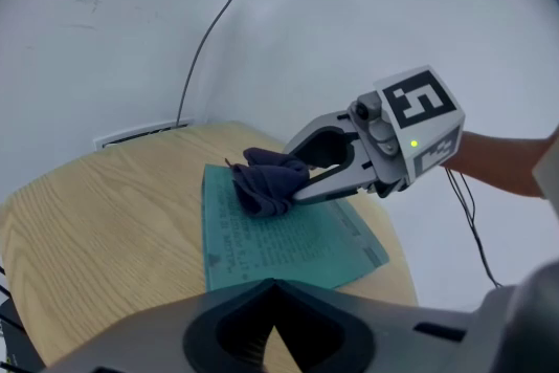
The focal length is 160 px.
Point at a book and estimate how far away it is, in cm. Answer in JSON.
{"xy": [282, 243], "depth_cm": 14.5}
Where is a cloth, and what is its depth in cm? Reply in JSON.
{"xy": [266, 185], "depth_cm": 15.5}
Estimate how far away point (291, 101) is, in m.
0.447
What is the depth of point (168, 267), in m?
0.119
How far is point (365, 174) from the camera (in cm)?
14.7
